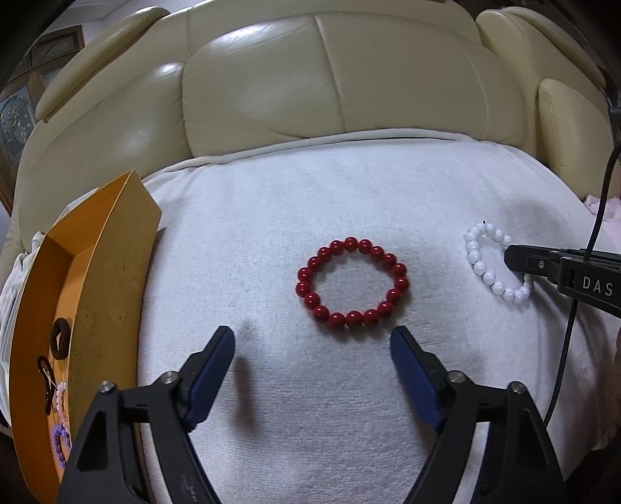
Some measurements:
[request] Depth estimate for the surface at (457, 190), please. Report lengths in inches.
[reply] approx. 7.8 in
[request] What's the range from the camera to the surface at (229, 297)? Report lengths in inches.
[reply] approx. 5.8 in
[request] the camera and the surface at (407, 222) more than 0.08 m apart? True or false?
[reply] true
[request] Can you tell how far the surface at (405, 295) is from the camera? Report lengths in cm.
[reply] approx. 13.1 cm
